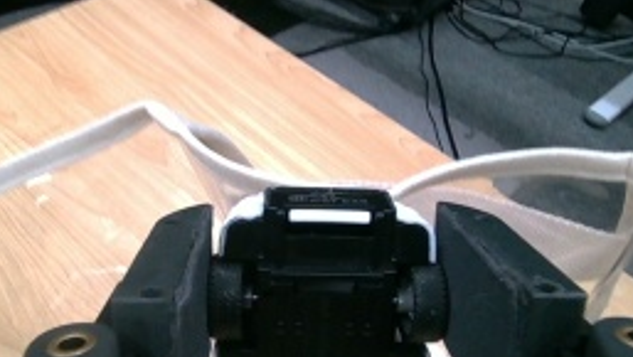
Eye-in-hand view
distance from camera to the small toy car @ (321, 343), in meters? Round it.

I'd estimate 0.09 m.

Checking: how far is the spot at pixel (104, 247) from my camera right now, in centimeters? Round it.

Around 36 cm.

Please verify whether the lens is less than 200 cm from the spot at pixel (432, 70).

yep

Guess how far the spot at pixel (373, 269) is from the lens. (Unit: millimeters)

Maybe 96 mm.

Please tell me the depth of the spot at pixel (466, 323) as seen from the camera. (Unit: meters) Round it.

0.09 m, roughly.

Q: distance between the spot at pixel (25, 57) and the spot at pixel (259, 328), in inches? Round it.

roughly 19 in

